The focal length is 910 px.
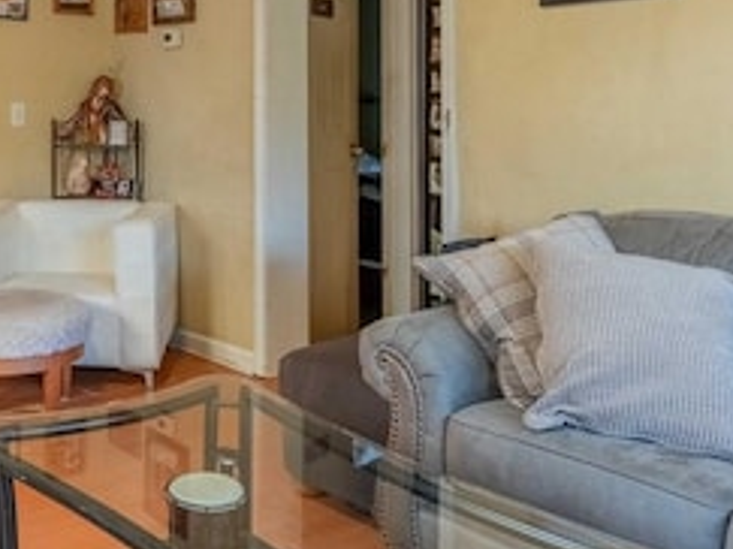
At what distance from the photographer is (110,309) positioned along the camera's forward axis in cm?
363

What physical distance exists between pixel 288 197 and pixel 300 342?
0.68m

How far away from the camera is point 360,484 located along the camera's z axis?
2.06 meters

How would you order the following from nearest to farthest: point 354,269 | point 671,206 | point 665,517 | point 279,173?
point 665,517
point 671,206
point 279,173
point 354,269

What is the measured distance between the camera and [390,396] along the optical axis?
233 centimetres

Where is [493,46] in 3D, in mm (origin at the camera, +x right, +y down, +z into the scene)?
(405, -768, 3180)

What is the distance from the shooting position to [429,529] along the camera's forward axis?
1952 millimetres

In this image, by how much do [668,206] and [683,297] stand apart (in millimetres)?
773

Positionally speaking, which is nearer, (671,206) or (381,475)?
(381,475)

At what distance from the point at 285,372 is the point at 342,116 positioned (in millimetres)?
2074

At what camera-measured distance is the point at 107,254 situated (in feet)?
13.2

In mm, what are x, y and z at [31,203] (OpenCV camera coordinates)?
(-1530, -310, 4004)

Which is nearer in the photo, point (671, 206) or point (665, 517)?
point (665, 517)

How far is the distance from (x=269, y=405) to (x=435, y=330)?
45cm

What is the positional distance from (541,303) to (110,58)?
3.02 metres

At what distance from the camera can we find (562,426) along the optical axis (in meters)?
2.18

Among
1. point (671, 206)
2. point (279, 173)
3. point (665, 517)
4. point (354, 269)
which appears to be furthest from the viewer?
point (354, 269)

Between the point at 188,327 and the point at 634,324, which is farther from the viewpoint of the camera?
the point at 188,327

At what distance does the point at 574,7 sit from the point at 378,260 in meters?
2.02

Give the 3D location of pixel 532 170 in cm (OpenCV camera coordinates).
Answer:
(50, -35, 314)

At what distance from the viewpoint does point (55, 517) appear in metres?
2.55

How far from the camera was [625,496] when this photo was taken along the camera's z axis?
200cm

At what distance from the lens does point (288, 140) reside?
401 cm
